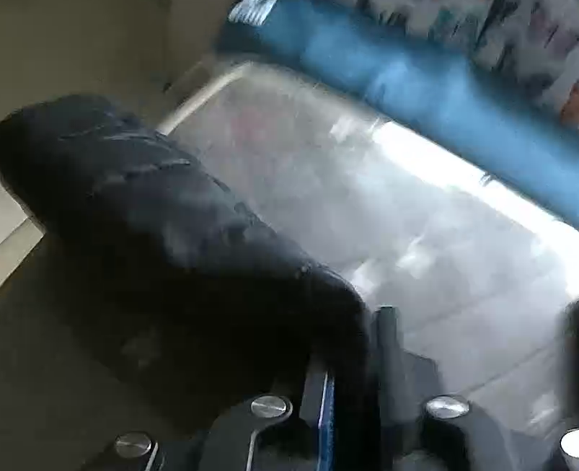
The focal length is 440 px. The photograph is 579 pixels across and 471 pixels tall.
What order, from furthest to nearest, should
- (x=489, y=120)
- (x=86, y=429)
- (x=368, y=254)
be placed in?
1. (x=489, y=120)
2. (x=368, y=254)
3. (x=86, y=429)

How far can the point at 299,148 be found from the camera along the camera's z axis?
0.342 metres

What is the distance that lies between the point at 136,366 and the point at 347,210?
0.177 metres

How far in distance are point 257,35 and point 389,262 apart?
96.0 cm

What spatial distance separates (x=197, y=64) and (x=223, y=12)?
176mm

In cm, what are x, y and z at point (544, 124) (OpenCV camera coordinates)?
(83.0, -35.9, 125.8)

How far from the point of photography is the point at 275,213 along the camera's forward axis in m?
0.299

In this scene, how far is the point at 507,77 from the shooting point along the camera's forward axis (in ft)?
4.400

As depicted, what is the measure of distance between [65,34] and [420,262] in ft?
5.017

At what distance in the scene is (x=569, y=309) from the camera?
29.3 cm

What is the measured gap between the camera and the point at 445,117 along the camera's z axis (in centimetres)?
109.0

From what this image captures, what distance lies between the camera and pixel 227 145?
0.325 metres

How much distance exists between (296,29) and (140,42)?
2.037 ft

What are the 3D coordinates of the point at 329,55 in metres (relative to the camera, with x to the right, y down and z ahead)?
(0.096, -0.464, 1.090)

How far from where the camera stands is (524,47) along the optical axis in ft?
4.180

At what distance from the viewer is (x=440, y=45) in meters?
1.352

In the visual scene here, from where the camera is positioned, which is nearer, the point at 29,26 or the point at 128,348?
the point at 128,348

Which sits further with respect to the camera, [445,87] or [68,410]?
[445,87]

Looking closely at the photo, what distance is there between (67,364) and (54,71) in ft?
4.377

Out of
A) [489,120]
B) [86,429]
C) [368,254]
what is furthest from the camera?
[489,120]

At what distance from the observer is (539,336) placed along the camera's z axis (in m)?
0.276

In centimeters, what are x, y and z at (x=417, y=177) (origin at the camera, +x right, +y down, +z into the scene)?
(10.3, -4.6, 34.9)

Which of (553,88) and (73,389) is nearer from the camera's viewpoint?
(73,389)
